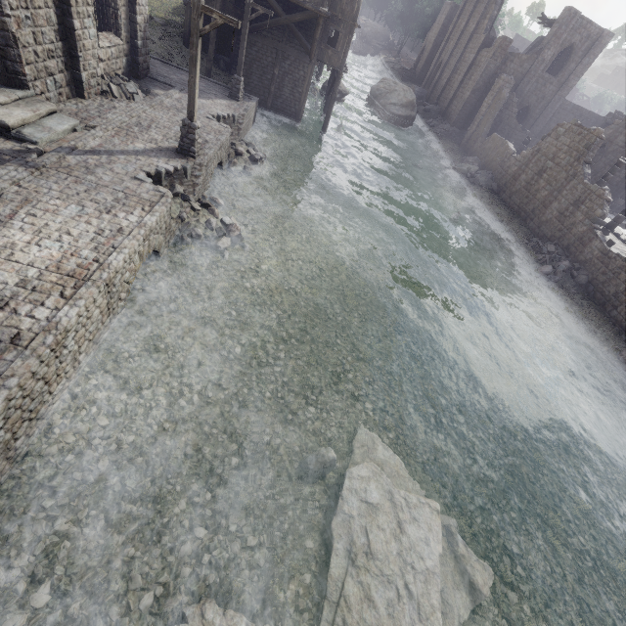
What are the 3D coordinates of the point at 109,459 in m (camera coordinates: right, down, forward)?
(-4.32, 3.10, 6.63)

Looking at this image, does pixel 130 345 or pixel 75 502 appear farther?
pixel 130 345

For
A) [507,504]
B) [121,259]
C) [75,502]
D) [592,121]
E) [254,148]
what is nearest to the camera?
[75,502]

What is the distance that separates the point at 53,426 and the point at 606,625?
47.0ft

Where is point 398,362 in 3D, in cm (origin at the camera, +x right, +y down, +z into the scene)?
(329, 190, 1203)

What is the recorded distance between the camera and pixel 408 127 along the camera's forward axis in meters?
39.6

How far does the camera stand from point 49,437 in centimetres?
645

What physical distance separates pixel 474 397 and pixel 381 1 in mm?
101431

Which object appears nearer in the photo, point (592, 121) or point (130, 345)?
point (130, 345)

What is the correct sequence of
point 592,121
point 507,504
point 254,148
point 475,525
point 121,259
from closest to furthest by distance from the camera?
point 121,259, point 475,525, point 507,504, point 254,148, point 592,121

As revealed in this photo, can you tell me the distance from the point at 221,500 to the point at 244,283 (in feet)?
23.4

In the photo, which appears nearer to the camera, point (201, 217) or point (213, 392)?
point (213, 392)

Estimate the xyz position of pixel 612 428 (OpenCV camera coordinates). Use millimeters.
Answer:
(12564, 4857, 13117)

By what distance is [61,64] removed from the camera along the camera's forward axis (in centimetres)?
1198

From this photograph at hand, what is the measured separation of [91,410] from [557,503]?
45.3ft

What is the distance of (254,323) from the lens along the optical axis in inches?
419

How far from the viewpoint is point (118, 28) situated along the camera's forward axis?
14.7m

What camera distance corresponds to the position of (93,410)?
23.2 feet

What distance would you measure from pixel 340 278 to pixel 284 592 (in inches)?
431

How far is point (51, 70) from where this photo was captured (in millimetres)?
11633

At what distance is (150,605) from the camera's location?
551 cm

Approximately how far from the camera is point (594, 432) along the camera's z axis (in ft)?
41.9

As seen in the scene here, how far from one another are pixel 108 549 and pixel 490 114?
43.8 meters
